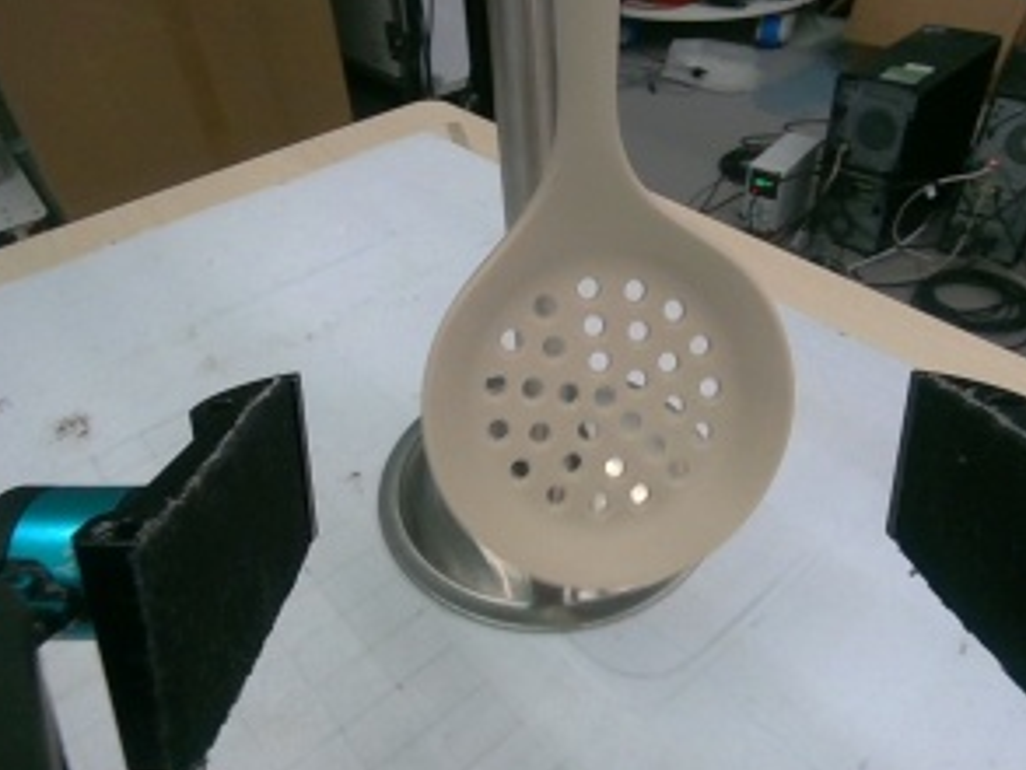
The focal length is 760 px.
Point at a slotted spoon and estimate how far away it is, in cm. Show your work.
Position in the image: (611, 383)
Opposite edges: (498, 248), (787, 343)
Size in the image = √((787 - 498)² + (343 - 248)²) = 304 px
Real size ≈ 7.5 cm
Depth = focal length × real size / size in the image = 760 × 7.5 / 304 = 18.8 cm
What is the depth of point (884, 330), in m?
0.423
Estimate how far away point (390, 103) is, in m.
2.325
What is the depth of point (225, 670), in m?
0.076
